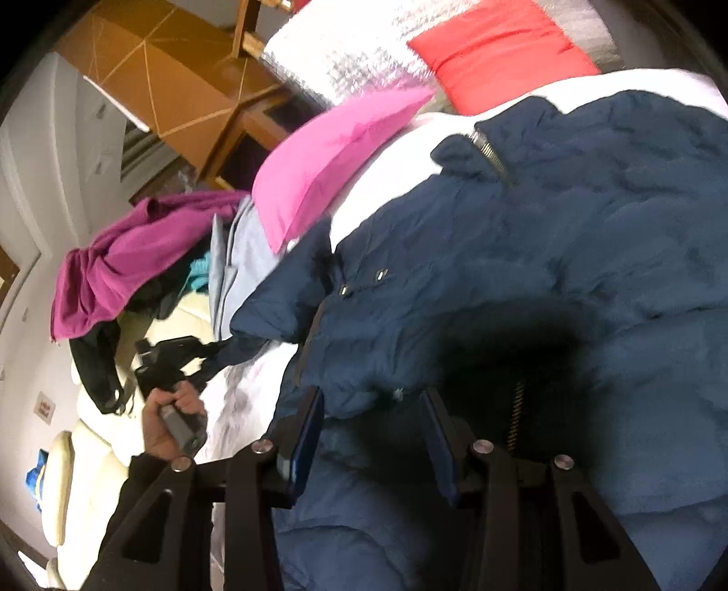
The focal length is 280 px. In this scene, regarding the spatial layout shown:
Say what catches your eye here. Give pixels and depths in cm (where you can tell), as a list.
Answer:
- red pillow (501, 50)
- navy puffer jacket (569, 255)
- magenta garment (137, 255): 53.8 cm
- white blanket (378, 187): 43.6 cm

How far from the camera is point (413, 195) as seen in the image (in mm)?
286

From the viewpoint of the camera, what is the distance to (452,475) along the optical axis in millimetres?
67

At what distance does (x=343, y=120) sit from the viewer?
0.392 metres

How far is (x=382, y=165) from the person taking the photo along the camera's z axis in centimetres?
43.1

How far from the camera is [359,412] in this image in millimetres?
173

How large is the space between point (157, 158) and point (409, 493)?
5317 millimetres

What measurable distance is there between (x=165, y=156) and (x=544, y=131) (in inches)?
207.73

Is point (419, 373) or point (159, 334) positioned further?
point (159, 334)

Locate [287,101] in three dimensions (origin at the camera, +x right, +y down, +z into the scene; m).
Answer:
(-0.290, -0.781, 0.746)

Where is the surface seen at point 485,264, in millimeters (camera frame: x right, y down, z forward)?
(66, -31, 146)

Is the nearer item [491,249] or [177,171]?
[491,249]

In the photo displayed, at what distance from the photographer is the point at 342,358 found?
0.640ft

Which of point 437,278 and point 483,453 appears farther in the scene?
point 437,278

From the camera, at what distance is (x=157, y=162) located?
306.0cm

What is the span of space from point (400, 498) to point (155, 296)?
795 millimetres

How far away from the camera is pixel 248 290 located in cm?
59.5

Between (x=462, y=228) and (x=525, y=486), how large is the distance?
17.7cm
